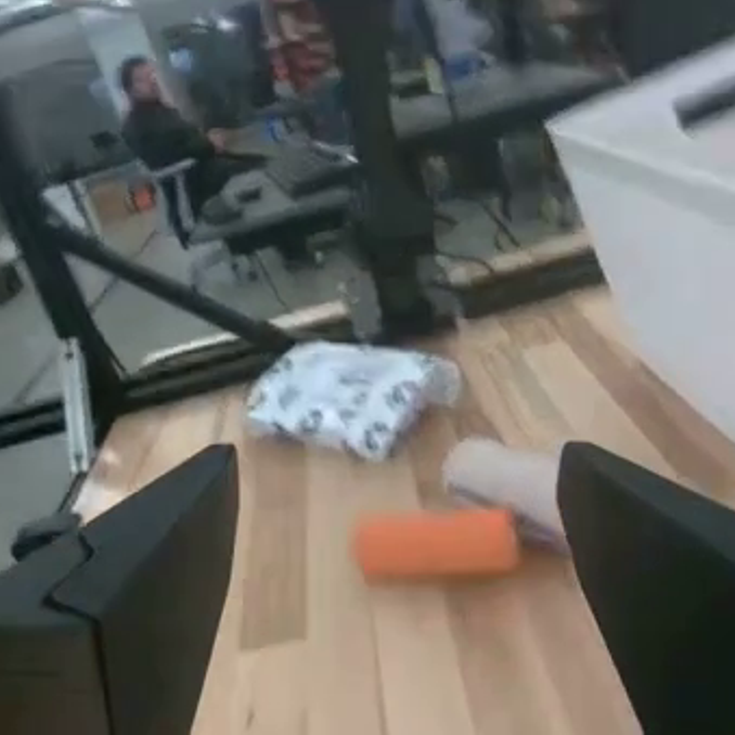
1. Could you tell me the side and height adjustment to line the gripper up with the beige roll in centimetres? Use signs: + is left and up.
-10.1, -18.9
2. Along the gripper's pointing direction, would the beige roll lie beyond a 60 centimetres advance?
no
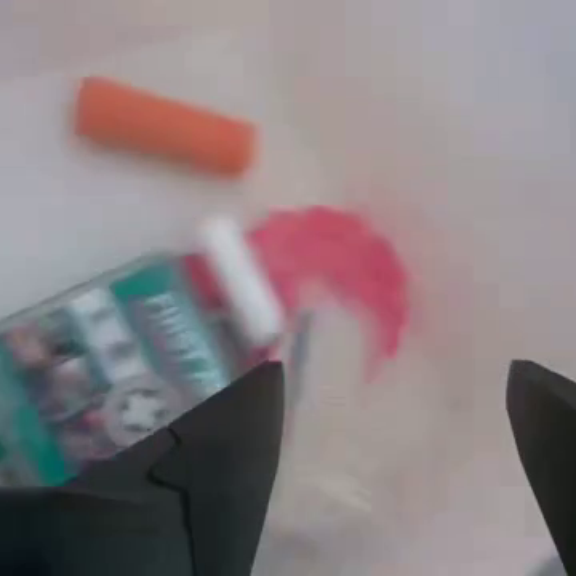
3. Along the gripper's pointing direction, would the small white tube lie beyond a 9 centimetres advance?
yes
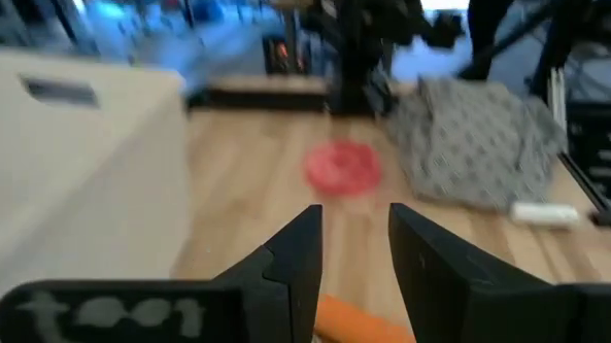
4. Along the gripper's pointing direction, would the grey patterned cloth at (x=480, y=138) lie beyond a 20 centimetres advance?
yes
